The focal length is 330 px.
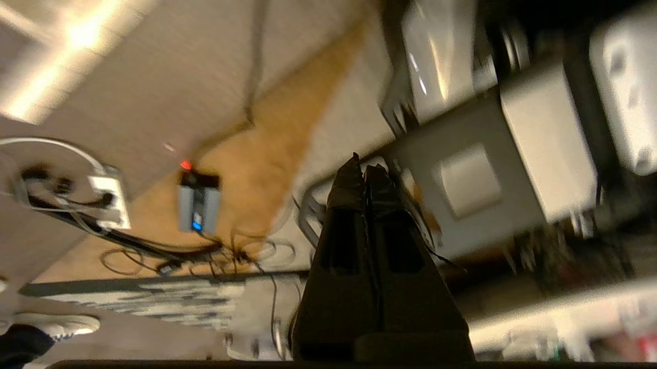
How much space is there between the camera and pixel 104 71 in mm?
624

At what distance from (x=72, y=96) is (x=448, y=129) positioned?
71.2 cm

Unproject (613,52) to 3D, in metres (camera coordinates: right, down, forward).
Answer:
(0.228, -0.109, 0.270)

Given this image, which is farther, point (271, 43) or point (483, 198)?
point (271, 43)

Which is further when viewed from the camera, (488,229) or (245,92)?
(245,92)

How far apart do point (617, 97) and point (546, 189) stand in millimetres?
93

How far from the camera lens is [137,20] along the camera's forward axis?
568 millimetres

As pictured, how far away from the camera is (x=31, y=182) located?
0.782 metres

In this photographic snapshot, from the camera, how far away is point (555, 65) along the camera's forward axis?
0.276 meters

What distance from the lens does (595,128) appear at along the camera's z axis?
0.291m

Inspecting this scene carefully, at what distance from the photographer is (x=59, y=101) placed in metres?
0.654

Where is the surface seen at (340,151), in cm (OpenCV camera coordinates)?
(2.6, -9.4, 86.6)

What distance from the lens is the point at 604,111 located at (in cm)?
28.6

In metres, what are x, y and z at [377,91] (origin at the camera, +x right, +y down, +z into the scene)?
(0.105, -0.214, 0.752)

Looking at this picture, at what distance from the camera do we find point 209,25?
594 mm

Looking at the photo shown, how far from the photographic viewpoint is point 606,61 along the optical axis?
0.271m

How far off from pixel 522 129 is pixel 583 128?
51 millimetres

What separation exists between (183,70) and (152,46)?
64mm

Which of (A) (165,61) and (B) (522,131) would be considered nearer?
(B) (522,131)

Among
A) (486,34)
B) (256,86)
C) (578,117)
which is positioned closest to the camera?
(578,117)

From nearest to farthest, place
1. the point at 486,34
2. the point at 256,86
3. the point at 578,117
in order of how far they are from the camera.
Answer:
the point at 578,117
the point at 486,34
the point at 256,86

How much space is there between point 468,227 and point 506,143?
96mm

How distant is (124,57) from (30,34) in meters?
0.138
